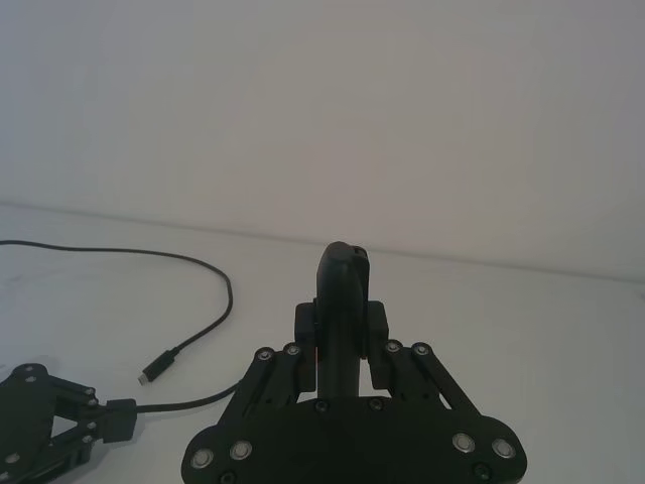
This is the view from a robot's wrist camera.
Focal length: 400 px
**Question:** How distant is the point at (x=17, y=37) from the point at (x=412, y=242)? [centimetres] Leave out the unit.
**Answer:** 57

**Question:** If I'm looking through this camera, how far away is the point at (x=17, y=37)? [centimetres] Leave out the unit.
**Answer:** 49

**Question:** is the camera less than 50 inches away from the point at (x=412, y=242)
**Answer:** yep

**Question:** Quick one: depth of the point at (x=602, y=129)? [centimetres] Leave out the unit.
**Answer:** 45

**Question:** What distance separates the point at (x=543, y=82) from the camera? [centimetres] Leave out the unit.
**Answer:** 44

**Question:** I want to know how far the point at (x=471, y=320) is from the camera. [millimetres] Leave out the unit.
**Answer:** 392

